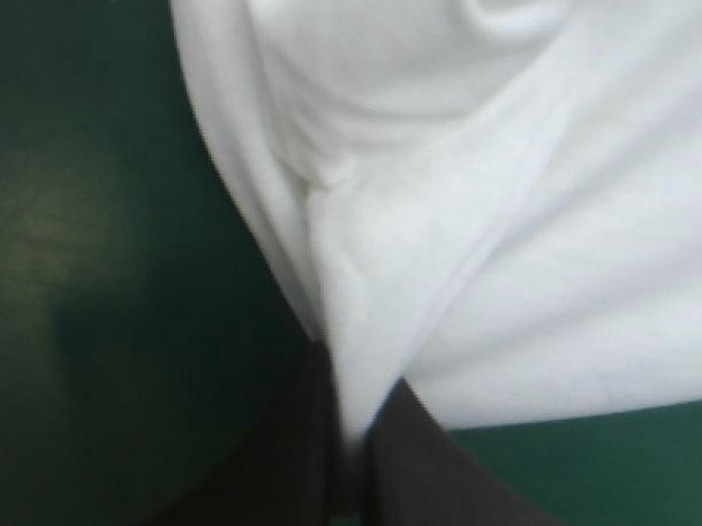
Ranking the spot at [571, 203] and the spot at [375, 420] by depth, the farther comes out as the spot at [571, 203].
From the look of it, the spot at [540, 307] is 12.1 centimetres from the camera.
The spot at [583, 165] has a depth from the camera of 11.5 centimetres.
From the lens, the spot at [648, 193] is about 11.7 centimetres away.
The spot at [174, 207] appears at a camera distance of 10.6 centimetres.
